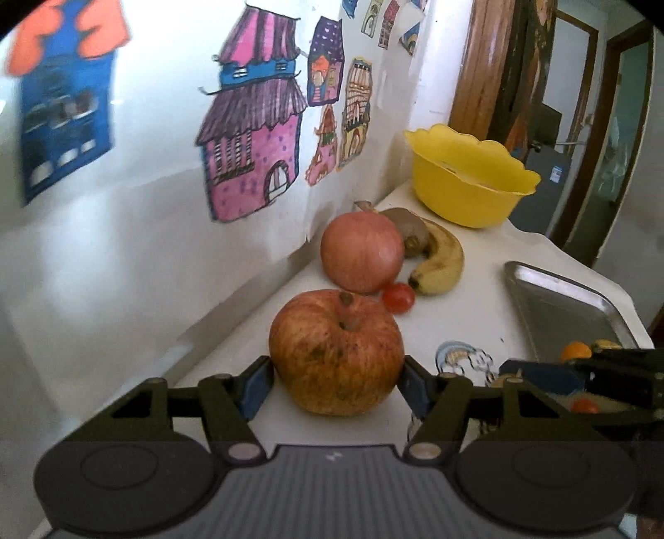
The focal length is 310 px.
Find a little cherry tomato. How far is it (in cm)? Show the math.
Position in the image: (397, 296)
Endpoints: (392, 283), (405, 312)
Span in pixels = sqrt((405 - 392)^2 + (312 - 283)^2) = 32 px
Real span ≈ 2.4 cm
Distance = focal length * real span / span in pixels = 310 * 2.4 / 32 = 23.2 cm
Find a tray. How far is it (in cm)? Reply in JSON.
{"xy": [561, 311], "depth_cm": 28.2}
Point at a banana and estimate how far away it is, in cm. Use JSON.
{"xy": [439, 274], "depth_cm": 25.1}
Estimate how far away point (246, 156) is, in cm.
13.8
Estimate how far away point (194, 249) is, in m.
0.129
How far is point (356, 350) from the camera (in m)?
0.123
